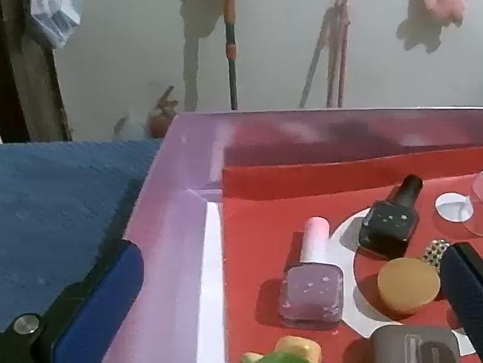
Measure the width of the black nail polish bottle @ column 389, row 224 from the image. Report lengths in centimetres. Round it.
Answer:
Somewhere near 3 centimetres.
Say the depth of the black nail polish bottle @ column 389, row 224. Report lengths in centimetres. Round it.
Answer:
Roughly 24 centimetres.
